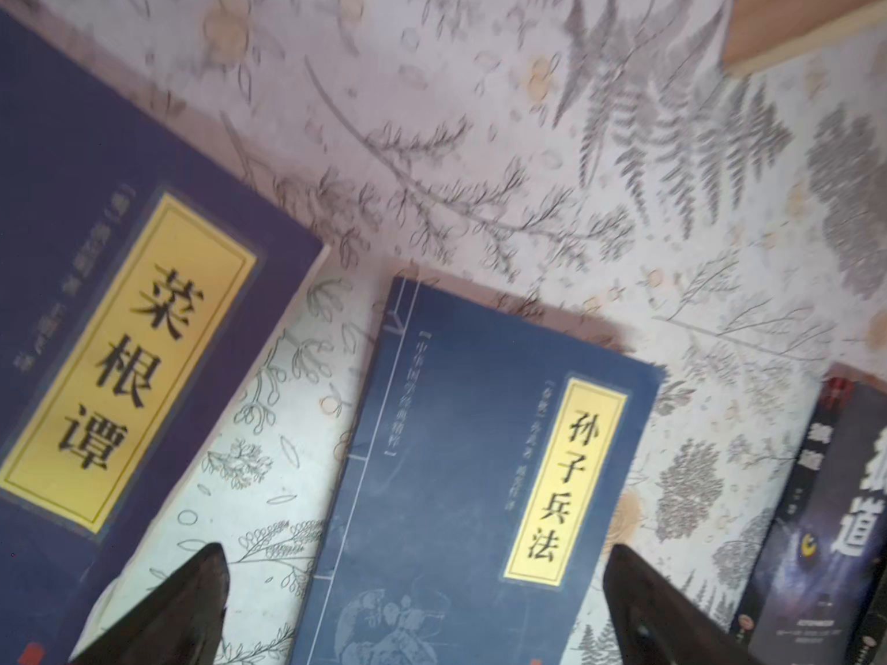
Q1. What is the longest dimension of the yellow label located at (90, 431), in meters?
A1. 0.091 m end to end.

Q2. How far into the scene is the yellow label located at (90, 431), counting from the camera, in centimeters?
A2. That's 11.3 cm.

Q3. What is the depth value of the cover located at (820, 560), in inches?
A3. Somewhere near 10.7 in.

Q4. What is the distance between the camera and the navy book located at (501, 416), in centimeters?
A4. 16.9 cm or so.

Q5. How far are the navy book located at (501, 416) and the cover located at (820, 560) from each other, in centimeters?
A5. The distance is about 29.1 cm.

